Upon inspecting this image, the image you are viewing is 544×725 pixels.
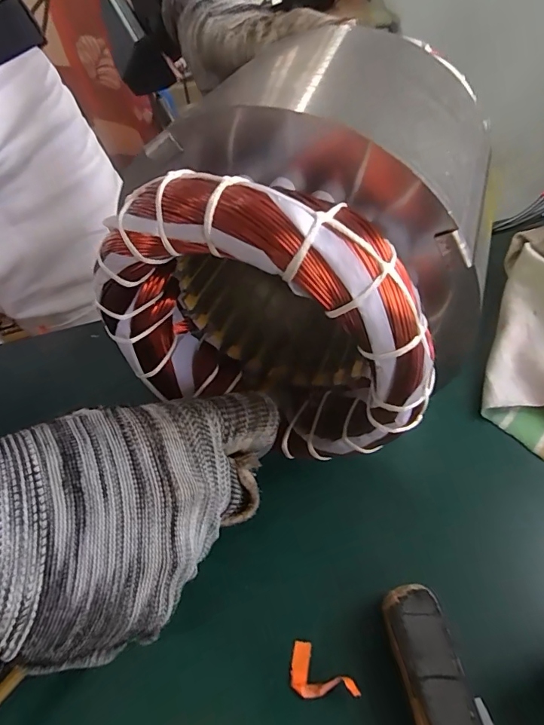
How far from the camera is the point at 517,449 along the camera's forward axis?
8.69 inches

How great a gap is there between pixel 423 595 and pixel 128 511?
0.12 meters

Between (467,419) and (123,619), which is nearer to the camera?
(123,619)

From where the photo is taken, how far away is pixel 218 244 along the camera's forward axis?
12.1 cm

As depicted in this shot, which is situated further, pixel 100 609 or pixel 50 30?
pixel 50 30

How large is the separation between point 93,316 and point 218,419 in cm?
33.4

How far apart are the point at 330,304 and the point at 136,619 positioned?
0.11 m

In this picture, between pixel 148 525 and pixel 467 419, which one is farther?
pixel 467 419

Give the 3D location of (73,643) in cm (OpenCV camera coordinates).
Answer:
(-5.9, 8.4, 13.0)

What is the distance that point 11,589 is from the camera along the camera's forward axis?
4.86 inches

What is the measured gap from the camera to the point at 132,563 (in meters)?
0.13

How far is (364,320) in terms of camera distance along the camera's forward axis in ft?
0.40

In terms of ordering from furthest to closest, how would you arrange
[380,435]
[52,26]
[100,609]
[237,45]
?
1. [52,26]
2. [237,45]
3. [380,435]
4. [100,609]

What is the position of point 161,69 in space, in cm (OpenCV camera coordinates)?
(-7.0, -18.6, 27.6)

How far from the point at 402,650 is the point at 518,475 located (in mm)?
105

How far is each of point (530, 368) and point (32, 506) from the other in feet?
0.80

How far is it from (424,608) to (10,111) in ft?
1.37

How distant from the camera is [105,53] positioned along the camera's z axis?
2.163ft

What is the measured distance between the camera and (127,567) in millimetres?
133

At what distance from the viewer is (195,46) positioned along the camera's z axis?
0.23 meters

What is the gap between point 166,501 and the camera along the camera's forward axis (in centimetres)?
13.8

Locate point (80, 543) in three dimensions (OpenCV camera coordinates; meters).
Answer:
(-0.057, 0.054, 0.130)

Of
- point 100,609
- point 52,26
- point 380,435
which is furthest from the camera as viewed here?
point 52,26
